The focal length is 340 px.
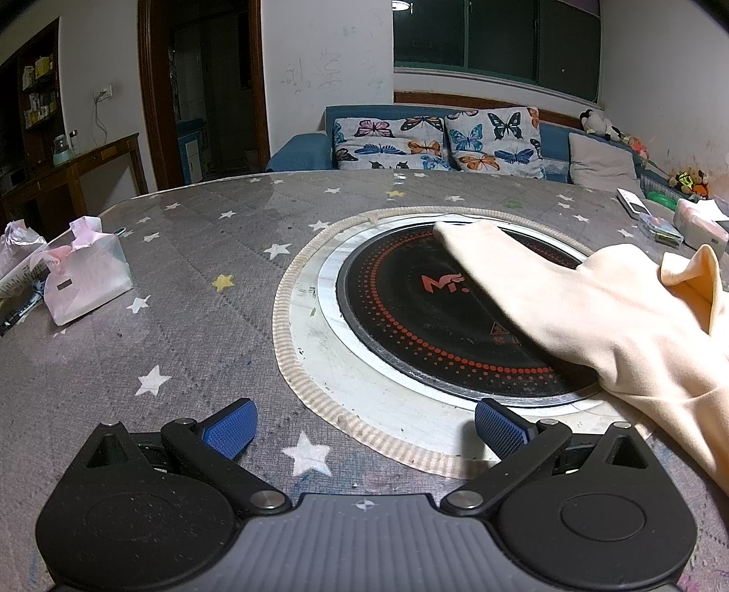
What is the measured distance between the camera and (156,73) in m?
1.48

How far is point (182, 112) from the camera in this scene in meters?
2.91

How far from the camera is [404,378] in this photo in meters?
0.18

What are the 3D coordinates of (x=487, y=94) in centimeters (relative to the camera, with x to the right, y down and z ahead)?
(90.1, -169.1, 199.7)

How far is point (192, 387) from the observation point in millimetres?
167

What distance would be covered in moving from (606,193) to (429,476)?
661 millimetres

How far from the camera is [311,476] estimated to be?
0.13 m

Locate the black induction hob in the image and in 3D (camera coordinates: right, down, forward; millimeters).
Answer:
[424, 314], at (38, -4, 221)

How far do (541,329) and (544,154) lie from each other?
7.014 ft

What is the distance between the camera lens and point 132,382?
0.17 meters

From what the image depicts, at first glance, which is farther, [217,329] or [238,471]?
[217,329]

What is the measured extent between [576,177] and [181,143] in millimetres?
3150

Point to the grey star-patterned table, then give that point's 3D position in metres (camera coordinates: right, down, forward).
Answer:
[182, 292], at (-0.146, -0.023, 0.241)

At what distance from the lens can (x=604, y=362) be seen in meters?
0.15

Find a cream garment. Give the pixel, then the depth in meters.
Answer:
(606, 314), 0.194 meters

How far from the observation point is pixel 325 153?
4.699 ft

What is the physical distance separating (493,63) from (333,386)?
10.076 feet

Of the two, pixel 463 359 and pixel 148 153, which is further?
pixel 148 153

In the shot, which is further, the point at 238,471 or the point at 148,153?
the point at 148,153

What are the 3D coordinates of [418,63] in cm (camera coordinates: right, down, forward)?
(40.1, -200.0, 206.2)
